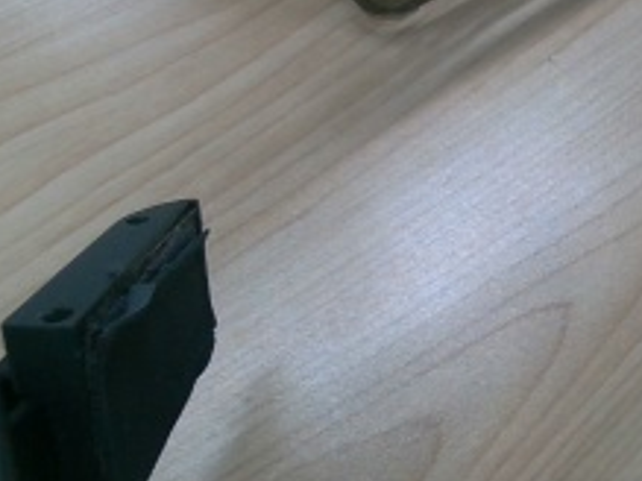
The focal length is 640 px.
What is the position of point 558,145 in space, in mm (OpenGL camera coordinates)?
(60, 24, -155)

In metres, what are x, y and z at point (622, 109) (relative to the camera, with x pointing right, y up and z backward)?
(0.080, 0.034, -0.159)

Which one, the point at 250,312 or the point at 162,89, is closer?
the point at 250,312

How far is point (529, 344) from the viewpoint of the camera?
0.13m

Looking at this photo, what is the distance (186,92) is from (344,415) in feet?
0.30

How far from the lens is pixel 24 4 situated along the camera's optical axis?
18.6 cm

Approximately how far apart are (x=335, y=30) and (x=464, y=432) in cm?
11.2

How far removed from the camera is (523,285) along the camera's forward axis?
0.453 feet

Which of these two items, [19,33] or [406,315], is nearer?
[406,315]

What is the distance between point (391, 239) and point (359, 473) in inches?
2.04

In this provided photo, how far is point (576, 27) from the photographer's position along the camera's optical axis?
0.17 meters

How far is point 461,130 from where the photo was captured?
15.9 cm

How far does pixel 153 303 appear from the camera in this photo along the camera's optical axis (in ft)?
0.28

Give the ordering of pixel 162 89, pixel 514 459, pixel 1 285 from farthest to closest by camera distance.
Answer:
pixel 162 89
pixel 1 285
pixel 514 459

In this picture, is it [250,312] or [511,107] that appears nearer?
[250,312]

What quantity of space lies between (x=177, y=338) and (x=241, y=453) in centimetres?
4.1

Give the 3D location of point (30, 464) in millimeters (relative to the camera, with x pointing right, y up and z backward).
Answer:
(-31, -25, -73)

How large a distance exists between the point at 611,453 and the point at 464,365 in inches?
1.33

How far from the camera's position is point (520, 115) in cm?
16.0

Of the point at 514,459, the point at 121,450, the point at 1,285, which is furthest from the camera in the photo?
the point at 1,285

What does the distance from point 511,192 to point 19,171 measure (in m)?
0.12

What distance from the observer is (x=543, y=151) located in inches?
6.09

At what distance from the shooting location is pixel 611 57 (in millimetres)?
168
